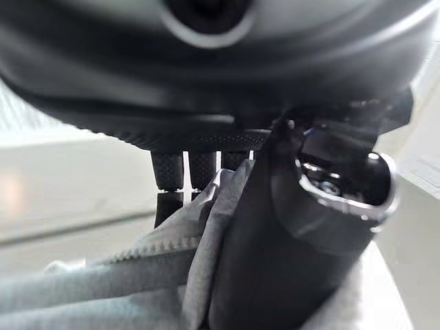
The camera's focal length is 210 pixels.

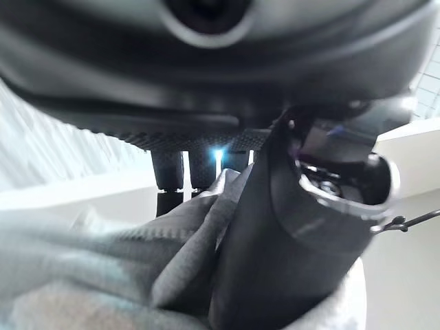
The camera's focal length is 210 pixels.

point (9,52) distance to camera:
43 mm.
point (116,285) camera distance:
83 mm.
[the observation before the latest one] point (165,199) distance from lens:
140 mm.
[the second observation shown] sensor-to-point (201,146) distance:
95 mm.
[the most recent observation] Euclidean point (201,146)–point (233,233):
41 mm.
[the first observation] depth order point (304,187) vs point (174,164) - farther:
Point (174,164).
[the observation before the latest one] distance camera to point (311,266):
59 mm.
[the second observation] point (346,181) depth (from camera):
62 mm.
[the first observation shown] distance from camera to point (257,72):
50 mm.
